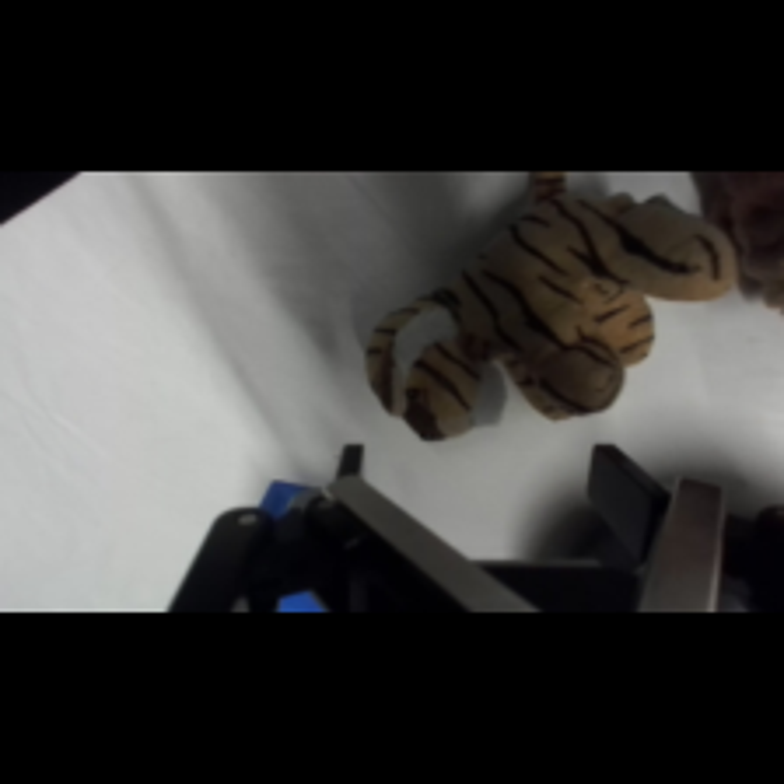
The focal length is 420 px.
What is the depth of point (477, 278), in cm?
17.3
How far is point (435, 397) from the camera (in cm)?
17.3
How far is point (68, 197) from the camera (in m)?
0.201
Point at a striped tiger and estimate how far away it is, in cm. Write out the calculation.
Position in the image: (558, 299)
Edges: (425, 436), (663, 199)
Apparent size = √((663 - 425)² + (436 - 199)²) = 336 px
Real size ≈ 12.3 cm
Depth = focal length · real size / apparent size = 420 · 12.3 / 336 = 15.4 cm
